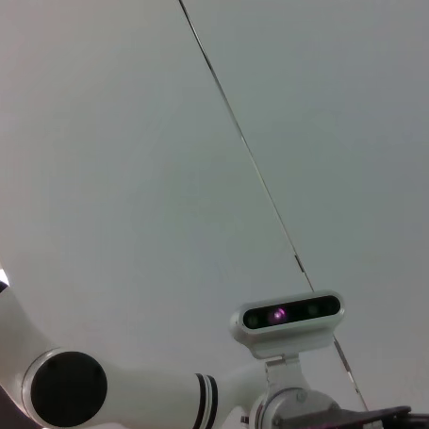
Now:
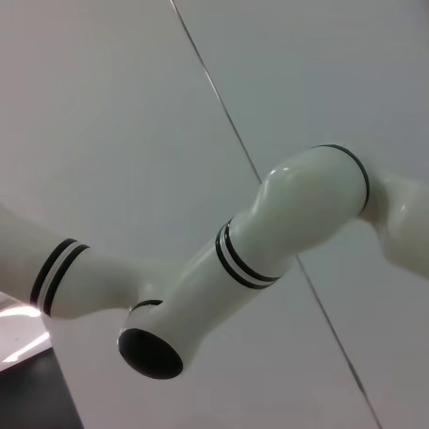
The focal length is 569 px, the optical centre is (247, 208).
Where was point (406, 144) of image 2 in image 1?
[409, 106]
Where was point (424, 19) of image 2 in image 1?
out of view
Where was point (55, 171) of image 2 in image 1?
[24, 129]
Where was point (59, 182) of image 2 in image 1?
[29, 142]
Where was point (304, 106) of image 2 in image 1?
[296, 60]
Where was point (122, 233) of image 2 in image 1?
[96, 198]
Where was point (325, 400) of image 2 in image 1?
[309, 379]
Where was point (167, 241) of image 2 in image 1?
[144, 209]
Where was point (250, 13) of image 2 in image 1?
out of view
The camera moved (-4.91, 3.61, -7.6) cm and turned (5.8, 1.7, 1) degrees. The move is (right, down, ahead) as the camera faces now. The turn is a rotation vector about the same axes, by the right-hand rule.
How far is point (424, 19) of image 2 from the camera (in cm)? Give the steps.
In image 1: out of view, so can't triangulate
Depth by eye: about 94.3 cm
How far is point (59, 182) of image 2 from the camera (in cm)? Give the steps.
In image 1: (29, 142)
Lens distortion: small
Corrected for the turn = (29, 142) rotated by (-5.8, -1.7, -1) degrees = (10, 203)
Parallax in x = 10 - 59 = -49 px
Pixels from centre = 10 - 247 = -237 px
Depth = (focal length * move right - pixels from centre * move ahead) / parallax = (569 * (-4.91) - (-237) * (-7.6)) / (-49) = (-2793.79 - 1801.2) / (-49) = -4594.99 / (-49) = 93.8 cm
